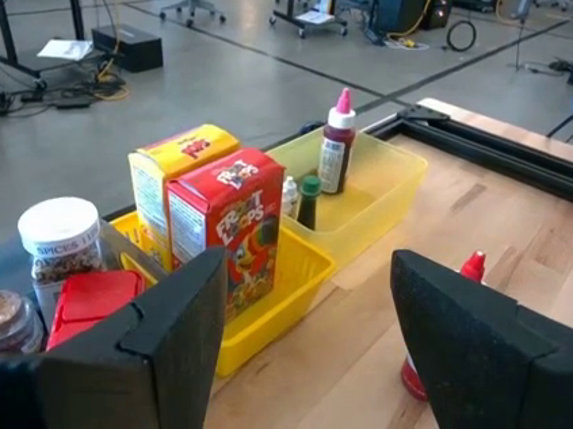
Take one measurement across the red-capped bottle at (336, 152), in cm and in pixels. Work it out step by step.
Real size: about 11.6 cm
Edges: (330, 192), (346, 87)
Size in the image = sqrt((346 - 330)^2 + (192 - 87)^2) = 106 px
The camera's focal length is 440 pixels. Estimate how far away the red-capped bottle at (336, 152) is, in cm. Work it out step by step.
Distance = focal length * real size / size in the image = 440 * 11.6 / 106 = 48.2 cm
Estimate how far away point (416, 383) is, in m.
0.296
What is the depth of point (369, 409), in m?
0.291
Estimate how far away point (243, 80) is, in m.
3.176
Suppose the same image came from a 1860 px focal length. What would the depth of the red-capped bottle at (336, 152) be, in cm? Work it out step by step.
Distance = focal length * real size / size in the image = 1860 * 11.6 / 106 = 203.5 cm
